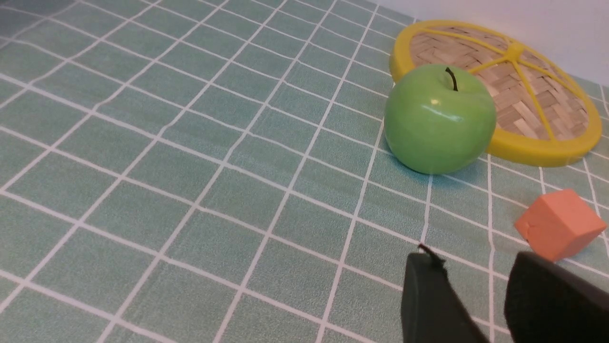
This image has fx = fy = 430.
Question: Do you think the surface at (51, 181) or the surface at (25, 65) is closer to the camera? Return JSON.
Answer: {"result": "surface at (51, 181)"}

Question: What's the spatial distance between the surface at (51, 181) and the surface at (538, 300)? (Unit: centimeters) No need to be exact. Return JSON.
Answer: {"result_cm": 25}

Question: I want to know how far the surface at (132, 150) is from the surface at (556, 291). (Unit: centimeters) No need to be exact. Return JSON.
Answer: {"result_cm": 25}

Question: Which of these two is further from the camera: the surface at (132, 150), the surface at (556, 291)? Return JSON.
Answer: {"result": "surface at (132, 150)"}

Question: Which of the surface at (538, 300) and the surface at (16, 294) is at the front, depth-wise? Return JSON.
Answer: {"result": "surface at (538, 300)"}

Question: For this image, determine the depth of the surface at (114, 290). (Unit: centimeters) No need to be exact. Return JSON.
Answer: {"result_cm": 21}

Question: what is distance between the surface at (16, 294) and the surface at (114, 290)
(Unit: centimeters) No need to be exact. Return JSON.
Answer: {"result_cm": 4}

